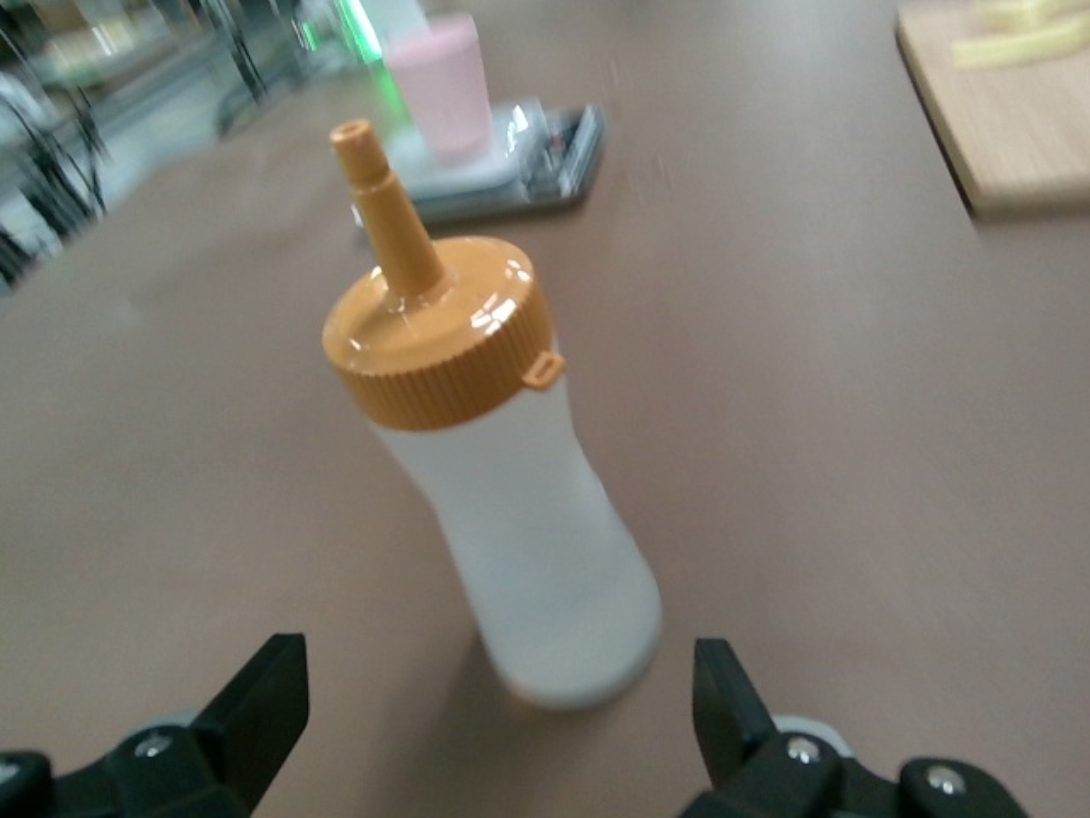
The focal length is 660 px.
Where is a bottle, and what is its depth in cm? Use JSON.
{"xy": [440, 345], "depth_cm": 14.0}
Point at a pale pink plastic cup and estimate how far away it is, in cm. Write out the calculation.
Pixel: (436, 67)
Opposite edges: (409, 109), (483, 74)
Size in pixels = √((483 − 409)² + (109 − 74)²) = 82 px
Actual size ≈ 6.3 cm
Distance = focal length × actual size ÷ size in pixels = 660 × 6.3 ÷ 82 = 50.7 cm
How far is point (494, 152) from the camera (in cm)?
52.9
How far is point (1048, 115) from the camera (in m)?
0.403
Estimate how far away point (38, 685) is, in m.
0.306
